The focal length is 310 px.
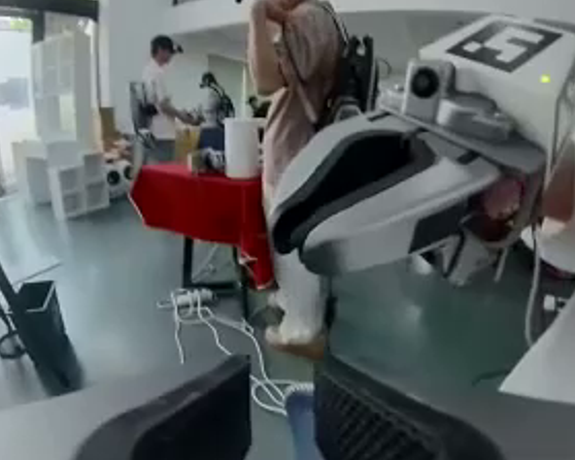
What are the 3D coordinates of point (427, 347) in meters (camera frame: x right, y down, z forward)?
(0.686, 0.587, 1.435)

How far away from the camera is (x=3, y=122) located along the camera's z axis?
3003 millimetres

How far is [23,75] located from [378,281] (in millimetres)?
4839

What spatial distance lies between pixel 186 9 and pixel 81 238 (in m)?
4.218

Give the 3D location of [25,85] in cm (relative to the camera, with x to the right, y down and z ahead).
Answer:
(-351.4, -186.2, 313.1)

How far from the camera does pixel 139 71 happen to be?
14.246ft

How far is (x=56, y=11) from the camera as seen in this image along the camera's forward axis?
306.5 cm

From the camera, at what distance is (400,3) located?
3168 mm

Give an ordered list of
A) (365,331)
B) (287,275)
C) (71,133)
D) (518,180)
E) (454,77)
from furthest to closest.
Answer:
(71,133) → (365,331) → (287,275) → (454,77) → (518,180)

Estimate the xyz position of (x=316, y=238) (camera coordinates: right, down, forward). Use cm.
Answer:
(1.1, 0.3, 11.7)

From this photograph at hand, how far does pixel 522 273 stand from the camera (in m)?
2.042

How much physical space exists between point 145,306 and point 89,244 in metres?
1.102

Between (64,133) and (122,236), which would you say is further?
(64,133)

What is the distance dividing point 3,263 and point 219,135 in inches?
101.49

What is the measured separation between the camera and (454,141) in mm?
147

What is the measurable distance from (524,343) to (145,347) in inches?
75.65

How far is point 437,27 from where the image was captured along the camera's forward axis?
3.620m

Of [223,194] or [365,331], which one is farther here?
[365,331]

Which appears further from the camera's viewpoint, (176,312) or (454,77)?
(176,312)

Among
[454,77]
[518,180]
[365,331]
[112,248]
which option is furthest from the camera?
[112,248]

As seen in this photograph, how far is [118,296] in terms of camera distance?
1742 mm

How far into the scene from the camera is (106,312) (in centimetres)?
159.8

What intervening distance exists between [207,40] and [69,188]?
13.753ft
